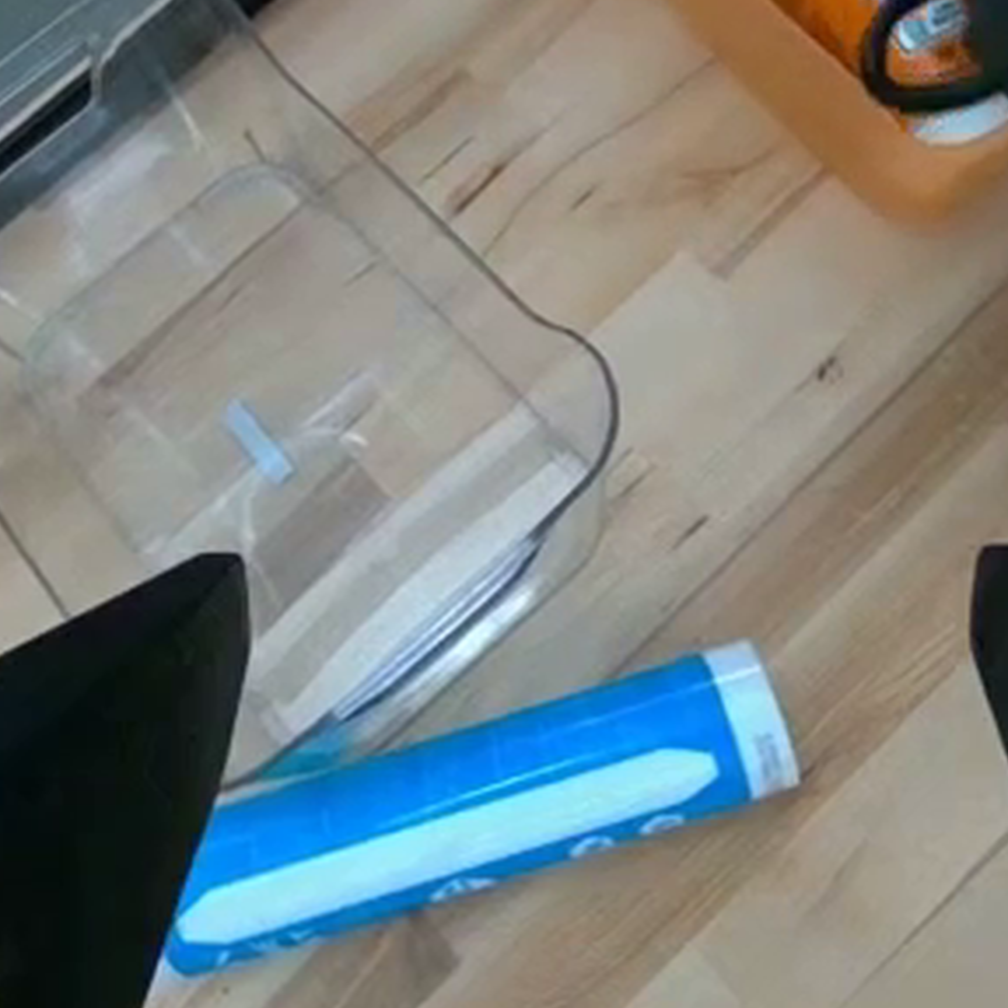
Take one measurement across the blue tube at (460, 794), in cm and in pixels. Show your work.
Actual span ≈ 4.5 cm
Edge pixels: (443, 738), (489, 885)
Span in the image = √((489 − 443)² + (885 − 738)²) = 154 px
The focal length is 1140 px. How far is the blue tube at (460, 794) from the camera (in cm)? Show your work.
Depth = focal length × actual span ÷ span in the image = 1140 × 4.5 ÷ 154 = 33.3 cm
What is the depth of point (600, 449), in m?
0.423
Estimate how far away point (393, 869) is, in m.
0.340
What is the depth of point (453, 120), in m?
0.485
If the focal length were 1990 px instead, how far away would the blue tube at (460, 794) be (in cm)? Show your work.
Depth = focal length × actual span ÷ span in the image = 1990 × 4.5 ÷ 154 = 58.1 cm
